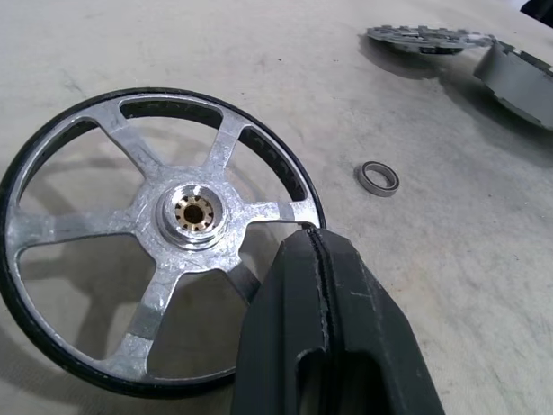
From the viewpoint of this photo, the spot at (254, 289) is 9.1 cm away.
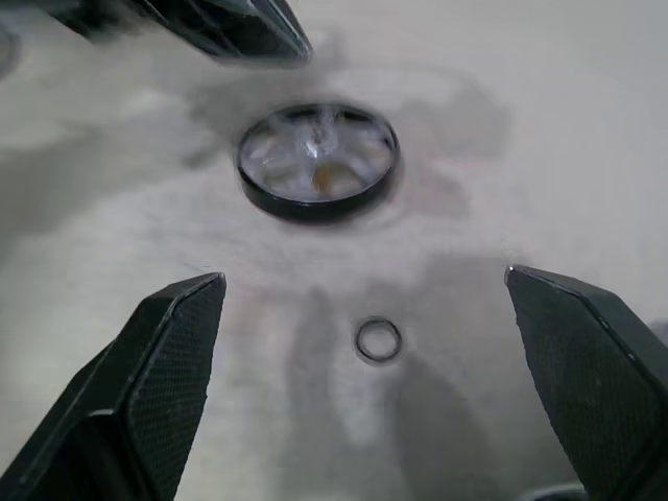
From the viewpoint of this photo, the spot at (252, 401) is 14.6 cm away.
